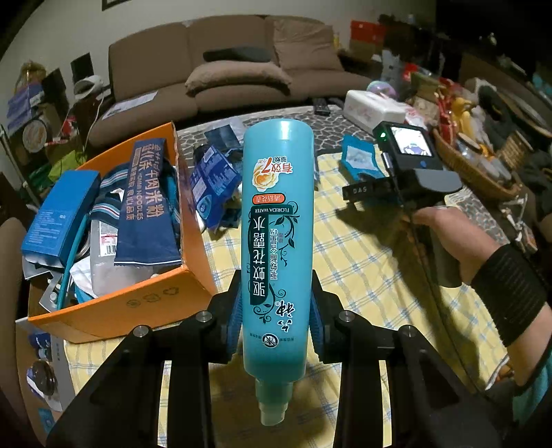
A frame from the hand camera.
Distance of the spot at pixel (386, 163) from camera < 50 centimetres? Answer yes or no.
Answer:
Yes.
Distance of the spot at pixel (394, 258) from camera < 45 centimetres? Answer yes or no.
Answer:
Yes.
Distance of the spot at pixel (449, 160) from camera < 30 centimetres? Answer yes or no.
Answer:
No.
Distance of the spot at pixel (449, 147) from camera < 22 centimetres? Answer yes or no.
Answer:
No.
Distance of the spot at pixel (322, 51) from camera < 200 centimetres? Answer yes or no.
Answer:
Yes.
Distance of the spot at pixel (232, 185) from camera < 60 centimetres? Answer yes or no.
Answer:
Yes.
